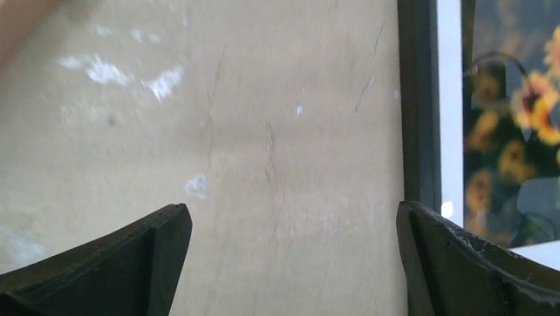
Question: Give the depth of the surface at (481,159) relative to the camera. (in inches) Tell me briefly.
Answer: The depth is 10.5 inches.

Question: If I drew a straight line from the surface at (71,179) to the surface at (481,159), how long would it be, in inches? Tell me briefly.
Answer: Around 11.1 inches, point to point.

Question: distance from camera to the surface at (174,133), in inches? Tell me briefly.
Answer: That's 9.7 inches.

Question: Can you tell how far the surface at (124,60) is from the camera, in inches? Tell me briefly.
Answer: Roughly 9.3 inches.

Question: distance camera the surface at (71,179)
(in inches) Tell me briefly.
Answer: 9.6 inches, roughly.

Question: What's the depth of the surface at (80,232) in this frame, in inches? Tell me briefly.
Answer: The depth is 9.9 inches.

